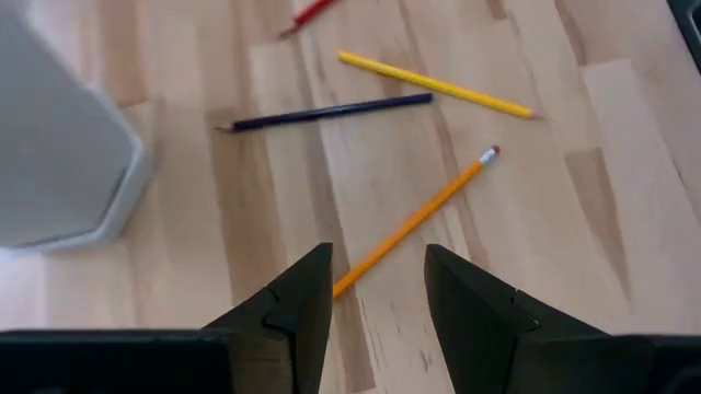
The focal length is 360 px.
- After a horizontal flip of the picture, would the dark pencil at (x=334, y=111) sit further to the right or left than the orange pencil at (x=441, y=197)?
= right
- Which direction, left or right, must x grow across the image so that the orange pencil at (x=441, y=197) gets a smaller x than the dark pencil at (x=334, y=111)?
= left
